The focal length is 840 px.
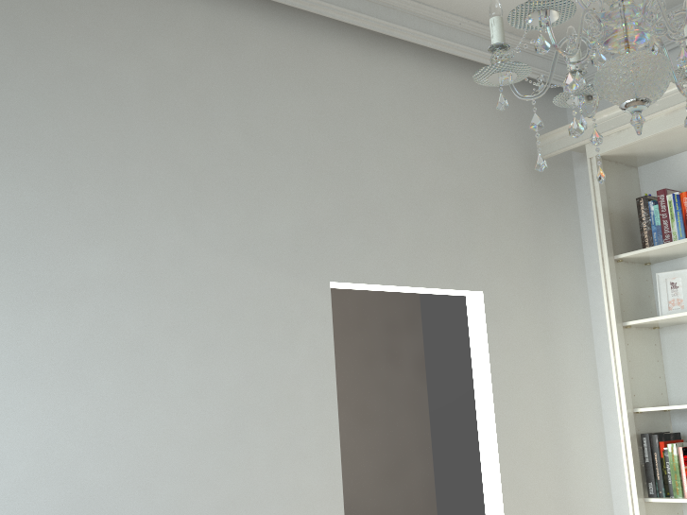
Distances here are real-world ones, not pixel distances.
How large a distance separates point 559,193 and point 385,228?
1290 millimetres

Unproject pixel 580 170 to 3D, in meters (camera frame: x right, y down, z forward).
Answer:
(1.32, -0.48, 4.63)

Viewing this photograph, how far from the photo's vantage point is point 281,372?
3.29m

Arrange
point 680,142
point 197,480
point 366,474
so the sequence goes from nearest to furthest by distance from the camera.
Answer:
point 197,480, point 680,142, point 366,474

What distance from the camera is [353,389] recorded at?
547 centimetres

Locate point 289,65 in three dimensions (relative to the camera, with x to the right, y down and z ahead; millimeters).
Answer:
(-230, -823, 3630)

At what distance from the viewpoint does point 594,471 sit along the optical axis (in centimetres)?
426

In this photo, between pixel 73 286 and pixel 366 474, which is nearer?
pixel 73 286

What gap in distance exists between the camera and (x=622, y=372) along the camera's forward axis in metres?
3.87

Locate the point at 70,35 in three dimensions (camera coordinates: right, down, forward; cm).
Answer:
(-98, -80, 307)

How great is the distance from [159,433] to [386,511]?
2839 mm

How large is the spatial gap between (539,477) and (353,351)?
5.96 feet

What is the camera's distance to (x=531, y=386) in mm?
4105

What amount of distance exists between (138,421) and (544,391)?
2119 millimetres

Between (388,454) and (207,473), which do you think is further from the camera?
(388,454)

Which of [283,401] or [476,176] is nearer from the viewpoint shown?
[283,401]

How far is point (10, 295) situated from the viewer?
2762 mm

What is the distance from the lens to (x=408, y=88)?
13.2ft

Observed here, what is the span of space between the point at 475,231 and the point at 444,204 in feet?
0.74

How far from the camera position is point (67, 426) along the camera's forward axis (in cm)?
278

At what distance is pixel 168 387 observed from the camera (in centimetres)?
301

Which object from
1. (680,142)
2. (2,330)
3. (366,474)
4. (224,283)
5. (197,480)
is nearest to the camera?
(2,330)

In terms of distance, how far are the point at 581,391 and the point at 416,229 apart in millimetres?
1312
